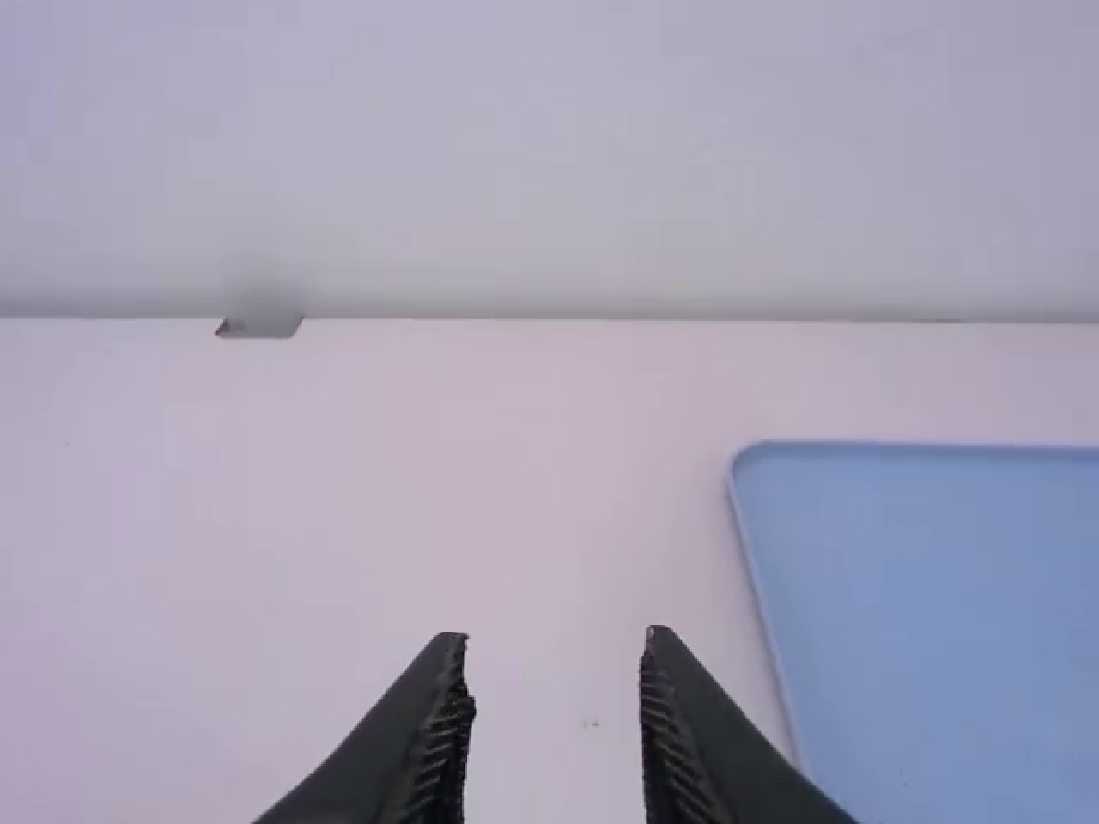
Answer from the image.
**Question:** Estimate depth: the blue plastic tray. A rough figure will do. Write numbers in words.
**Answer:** thirty-three centimetres

